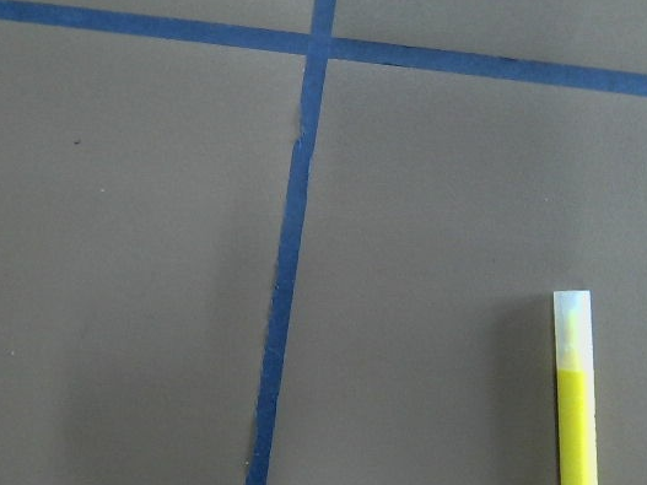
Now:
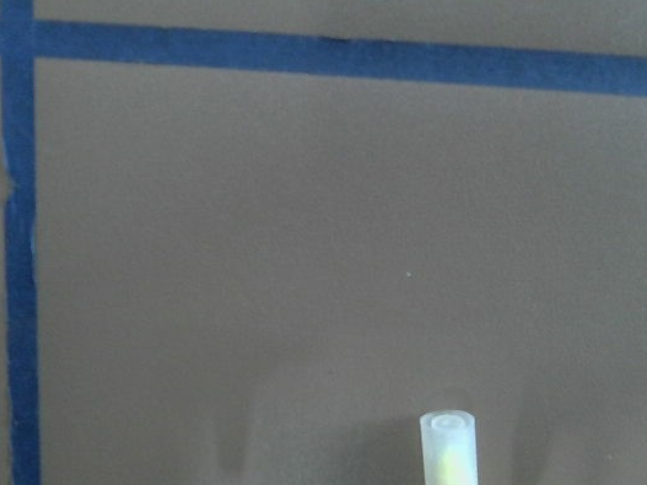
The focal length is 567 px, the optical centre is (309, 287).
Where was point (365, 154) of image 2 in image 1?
[522, 125]
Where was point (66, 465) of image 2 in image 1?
[308, 320]
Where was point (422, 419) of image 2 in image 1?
[555, 293]
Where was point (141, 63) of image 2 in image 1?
[392, 65]
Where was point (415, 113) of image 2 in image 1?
[553, 103]
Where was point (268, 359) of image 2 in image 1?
[453, 250]
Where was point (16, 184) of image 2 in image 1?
[304, 131]
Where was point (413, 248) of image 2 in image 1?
[549, 183]
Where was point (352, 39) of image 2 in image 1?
[518, 60]
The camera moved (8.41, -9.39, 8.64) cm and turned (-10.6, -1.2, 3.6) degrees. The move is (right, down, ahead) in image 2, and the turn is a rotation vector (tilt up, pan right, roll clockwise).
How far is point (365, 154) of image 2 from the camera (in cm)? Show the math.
Same point in image 1: (522, 125)
Lens distortion: small
Without the rotation = (522, 125) rotated by (10.6, 1.2, -3.6) degrees = (538, -13)
Disparity in x = 538 - 365 = 173 px
Pixels from centre = 538 - 309 = 229 px
Depth = (focal length · move right - pixels from centre · move ahead) / disparity = (567 · 8.41 - 229 · 8.64) / 173 = (4768.47 - 1978.56) / 173 = 2789.91 / 173 = 16.1 cm
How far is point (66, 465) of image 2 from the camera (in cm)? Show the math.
Same point in image 1: (308, 320)
Lens distortion: small
Without the rotation = (308, 320) rotated by (10.6, 1.2, -3.6) degrees = (319, 214)
Disparity in x = 319 - 66 = 253 px
Pixels from centre = 319 - 309 = 10 px
Depth = (focal length · move right - pixels from centre · move ahead) / disparity = (567 · 8.41 - 10 · 8.64) / 253 = (4768.47 - 86.4) / 253 = 4682.07 / 253 = 18.5 cm
